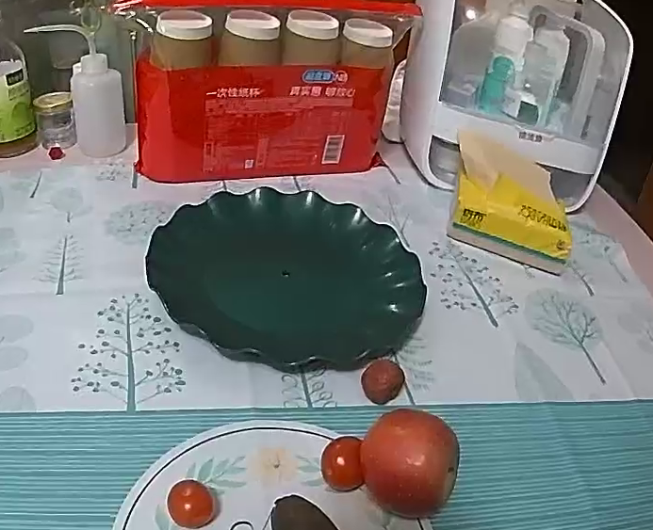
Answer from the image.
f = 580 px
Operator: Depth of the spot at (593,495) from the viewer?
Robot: 38.8 cm.
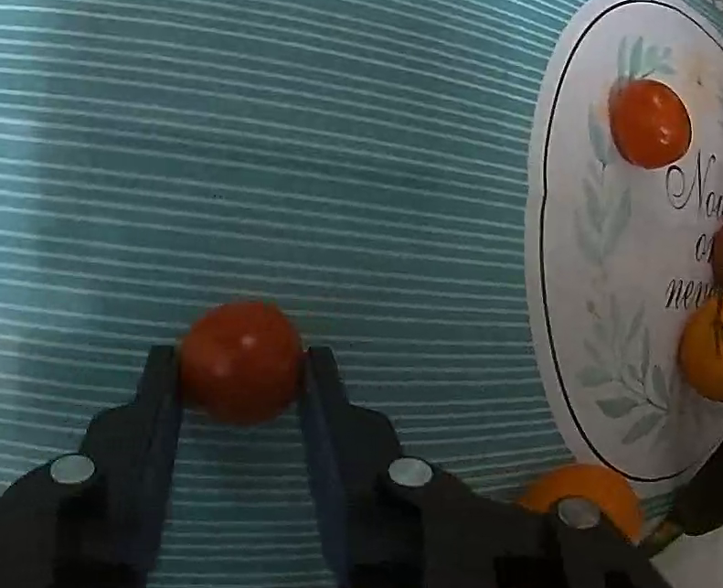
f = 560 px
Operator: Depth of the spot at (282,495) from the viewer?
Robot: 13.8 cm.
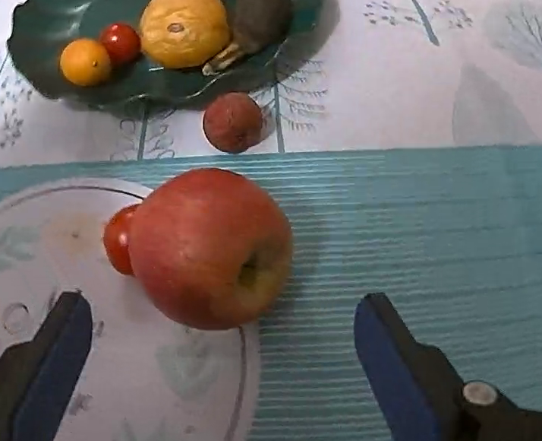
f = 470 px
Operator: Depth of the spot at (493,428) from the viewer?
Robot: 7.0 cm.
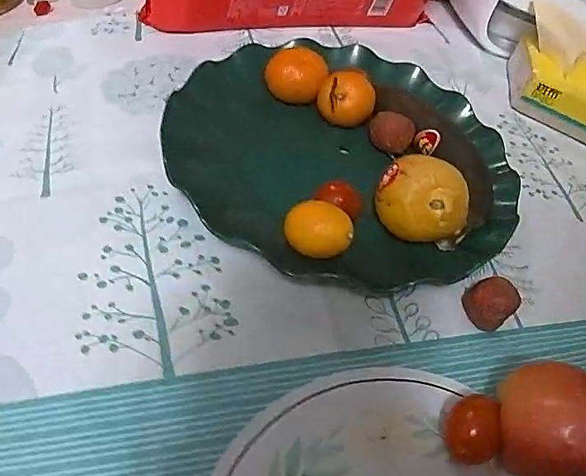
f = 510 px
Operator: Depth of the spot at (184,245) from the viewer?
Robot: 28.4 cm.
